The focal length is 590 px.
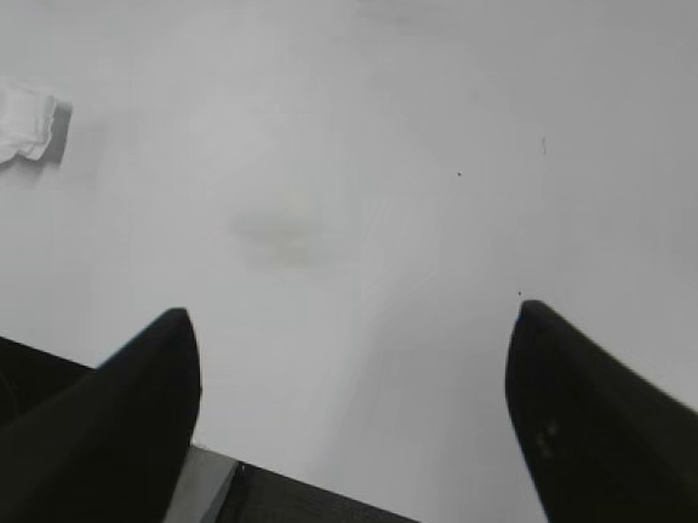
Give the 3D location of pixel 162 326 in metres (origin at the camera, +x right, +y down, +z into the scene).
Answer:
(-0.033, 0.012, 0.109)

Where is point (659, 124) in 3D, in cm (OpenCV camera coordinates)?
(19.1, -8.4, 35.9)

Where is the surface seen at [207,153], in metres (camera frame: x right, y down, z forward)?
(-0.084, -0.065, 0.355)

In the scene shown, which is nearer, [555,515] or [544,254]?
[555,515]

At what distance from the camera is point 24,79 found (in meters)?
0.35

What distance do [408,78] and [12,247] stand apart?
0.839 ft

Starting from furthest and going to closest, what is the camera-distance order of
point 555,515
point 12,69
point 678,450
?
point 12,69
point 555,515
point 678,450

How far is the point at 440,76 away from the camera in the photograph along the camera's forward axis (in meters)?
0.35

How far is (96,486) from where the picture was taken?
0.08 meters

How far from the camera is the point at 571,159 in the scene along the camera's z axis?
1.182 feet

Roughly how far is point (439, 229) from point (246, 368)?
14.5 centimetres

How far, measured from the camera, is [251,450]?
1.225 feet

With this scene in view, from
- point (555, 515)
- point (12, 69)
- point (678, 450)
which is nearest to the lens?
point (678, 450)

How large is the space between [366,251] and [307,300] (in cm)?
4.7

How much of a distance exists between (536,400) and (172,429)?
64mm

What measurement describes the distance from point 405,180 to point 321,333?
0.11 metres

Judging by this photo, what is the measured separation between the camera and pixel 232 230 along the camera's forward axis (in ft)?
1.18

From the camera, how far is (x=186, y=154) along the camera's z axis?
35.5cm

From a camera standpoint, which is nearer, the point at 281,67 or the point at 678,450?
the point at 678,450

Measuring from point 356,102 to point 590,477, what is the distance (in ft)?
0.97

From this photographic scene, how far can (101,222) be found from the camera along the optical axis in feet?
1.18

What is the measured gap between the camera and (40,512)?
6.5cm

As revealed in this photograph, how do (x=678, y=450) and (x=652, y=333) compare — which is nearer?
(x=678, y=450)
